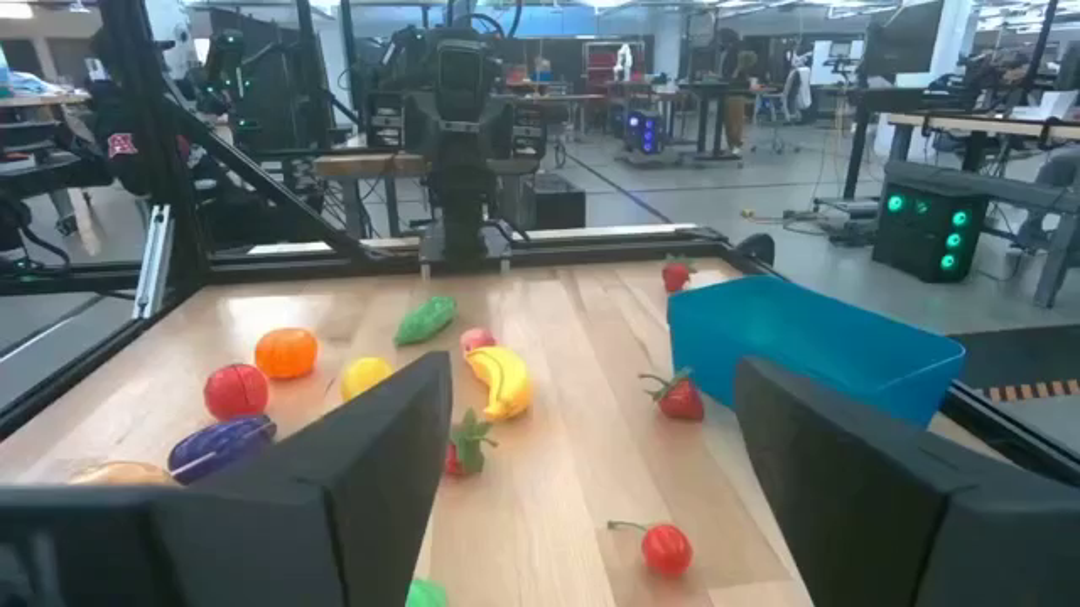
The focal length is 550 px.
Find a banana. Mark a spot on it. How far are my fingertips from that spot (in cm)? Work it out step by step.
Where the fingertips would meet: at (591, 395), depth ≈ 10.9 cm
Banana: at (498, 380), depth ≈ 43.4 cm
Ahead = object depth - fingertip depth = 43.4 - 10.9 = 32.5 cm
Right of the fingertips ≈ -4.2 cm
Down from the fingertips ≈ 4.4 cm
Distance = √(ahead² + right² + down²) = √(32.5² + (-4.2)² + 4.4²) = 33.1 cm
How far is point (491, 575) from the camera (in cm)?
29.2
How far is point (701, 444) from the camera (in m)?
0.397
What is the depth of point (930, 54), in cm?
338.3
